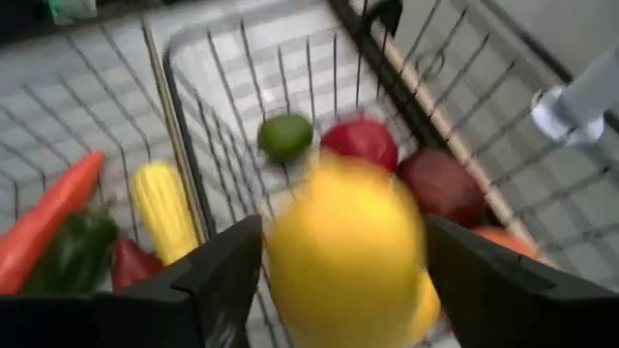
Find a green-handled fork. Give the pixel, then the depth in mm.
I don't see any green-handled fork in this image.

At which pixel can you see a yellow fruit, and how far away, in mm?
(345,253), 79 mm

